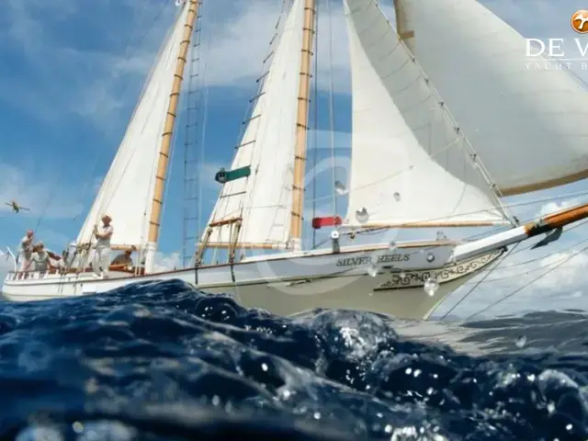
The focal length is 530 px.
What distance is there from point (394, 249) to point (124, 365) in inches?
537

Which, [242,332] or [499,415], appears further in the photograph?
[242,332]

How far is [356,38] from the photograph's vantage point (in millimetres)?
19422

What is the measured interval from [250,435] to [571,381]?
223 centimetres

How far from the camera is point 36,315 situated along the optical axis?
16.1ft

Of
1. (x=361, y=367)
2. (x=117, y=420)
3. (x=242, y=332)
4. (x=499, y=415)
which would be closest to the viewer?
(x=117, y=420)

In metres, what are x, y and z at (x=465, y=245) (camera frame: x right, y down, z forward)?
(5.02, 0.74, 15.59)

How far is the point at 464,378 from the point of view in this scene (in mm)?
3332

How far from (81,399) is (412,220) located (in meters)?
14.7

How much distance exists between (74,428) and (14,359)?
129 centimetres

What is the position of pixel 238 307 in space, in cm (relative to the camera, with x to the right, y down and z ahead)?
(-55, 86, 525)

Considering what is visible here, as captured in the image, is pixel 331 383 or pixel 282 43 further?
pixel 282 43

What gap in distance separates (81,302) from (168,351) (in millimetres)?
3076

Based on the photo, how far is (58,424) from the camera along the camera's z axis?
2.11 metres

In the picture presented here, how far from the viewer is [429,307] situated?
1655 cm

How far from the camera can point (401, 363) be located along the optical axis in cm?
350

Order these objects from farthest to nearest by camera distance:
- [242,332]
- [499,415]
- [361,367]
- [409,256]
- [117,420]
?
[409,256] > [242,332] > [361,367] > [499,415] > [117,420]

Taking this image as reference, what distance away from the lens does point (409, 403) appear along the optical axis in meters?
2.88

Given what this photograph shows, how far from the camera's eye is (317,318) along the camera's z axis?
474 centimetres

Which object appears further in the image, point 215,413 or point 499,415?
point 499,415

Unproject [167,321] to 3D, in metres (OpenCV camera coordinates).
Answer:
(-0.94, 0.75, 3.96)

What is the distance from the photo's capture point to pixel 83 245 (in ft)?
88.6

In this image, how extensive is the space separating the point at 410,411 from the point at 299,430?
703 millimetres
